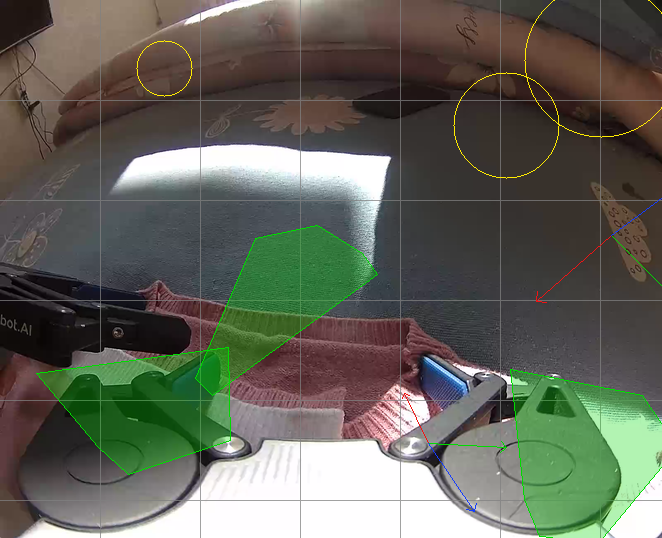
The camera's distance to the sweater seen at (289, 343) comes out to 15.7 cm.
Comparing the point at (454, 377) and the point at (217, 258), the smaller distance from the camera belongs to the point at (454, 377).
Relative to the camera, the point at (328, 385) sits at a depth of 14.2 cm.
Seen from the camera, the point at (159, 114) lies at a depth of 51.9 cm.
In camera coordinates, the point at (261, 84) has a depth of 51.1 cm.
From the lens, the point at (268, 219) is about 23.1 cm away.
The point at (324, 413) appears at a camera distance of 12.0 cm.
